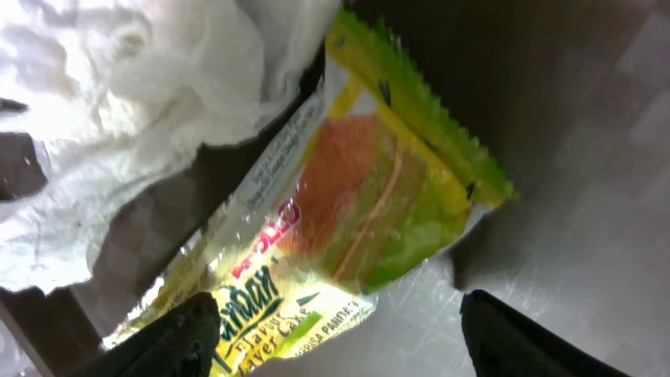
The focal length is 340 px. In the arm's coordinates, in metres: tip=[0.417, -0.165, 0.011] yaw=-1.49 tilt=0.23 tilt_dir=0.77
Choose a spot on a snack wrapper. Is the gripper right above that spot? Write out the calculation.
Snack wrapper: at (315, 267)
Where the gripper would land: (333, 309)
Gap right in the picture ~ -0.004 m
Gap up in the picture ~ 0.016 m
Picture right, in the arm's axes = (cos(yaw), sin(yaw)) = (cos(-1.49), sin(-1.49)) = (0.081, -0.997)
Picture up, in the arm's axes = (-sin(yaw), cos(yaw)) = (0.997, 0.081)
Move = gap right * picture right + gap up * picture up = -0.004 * (0.081, -0.997) + 0.016 * (0.997, 0.081) = (0.016, 0.005) m
Goal = tip + move = (0.417, -0.165) + (0.016, 0.005) = (0.433, -0.160) m
Distance to move = sqrt(0.016**2 + 0.005**2) = 0.017 m
Lined up (within 0.02 m)? 0.017 < 0.02, so yes
